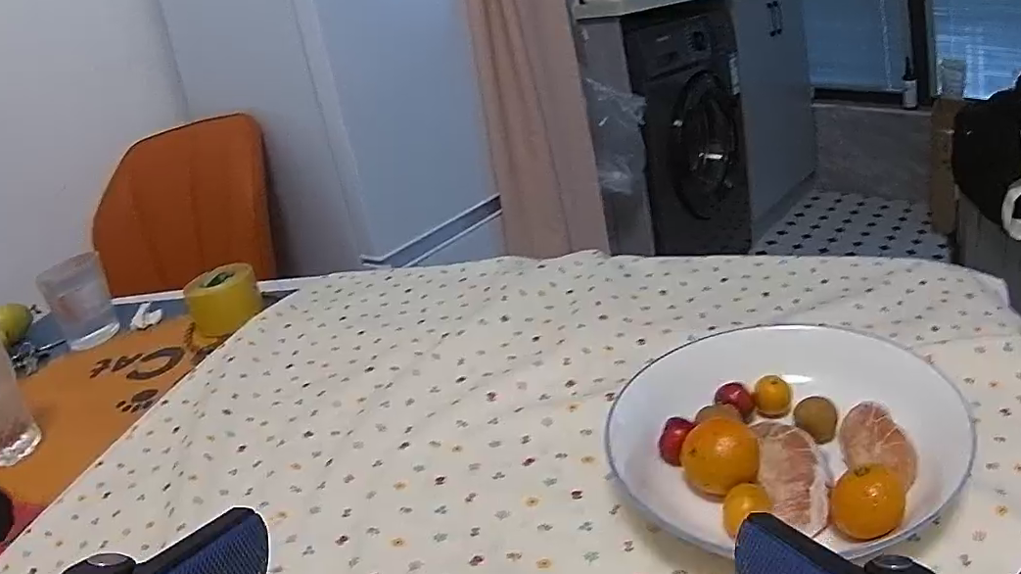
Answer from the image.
To make the centring error on the small red fruit near (674, 430) worse, should the camera be rotated left or right?
Answer:
Left
If I poke the orange near (719, 456) on its right side, will it slide toward the centre of the photo?
Answer:
Yes
If the camera photo were rotated 180 degrees, which side of the yellow tape roll near (223, 298) would the orange near (719, 456) appear on: right or left?
Answer:
Left
Would shifting the yellow tape roll near (223, 298) to the right, in the camera's view, reduce its clearance from the small red fruit near (674, 430)?
Answer:
Yes
Stretching a string straight from the camera to each, which of the yellow tape roll near (223, 298) or the orange near (719, 456) needs less string?
Answer:
The orange
Which half of the photo could you skip when looking for the part of the white plate near (849, 368), right or left?
Answer:
Left
